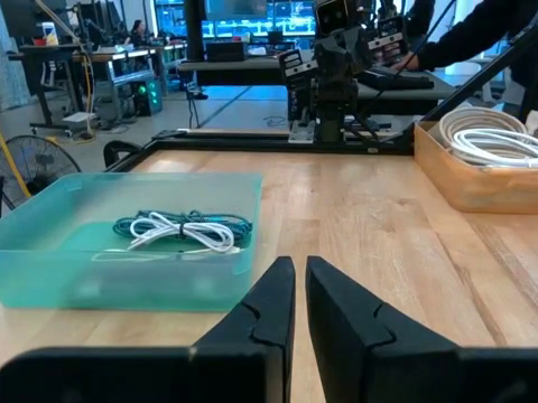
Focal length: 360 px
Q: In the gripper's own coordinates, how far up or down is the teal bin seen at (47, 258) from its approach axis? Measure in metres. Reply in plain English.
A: For the arm to point straight at the teal bin seen at (47, 258), its up/down shift in gripper coordinates is 0.088m down.
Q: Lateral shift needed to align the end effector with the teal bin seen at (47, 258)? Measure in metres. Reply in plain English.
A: In the left-right direction, the teal bin is displaced from the claw by 0.190m left.
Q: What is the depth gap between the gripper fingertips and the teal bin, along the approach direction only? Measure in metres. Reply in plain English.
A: The approach-axis offset between the TCP and the teal bin is 0.169m.
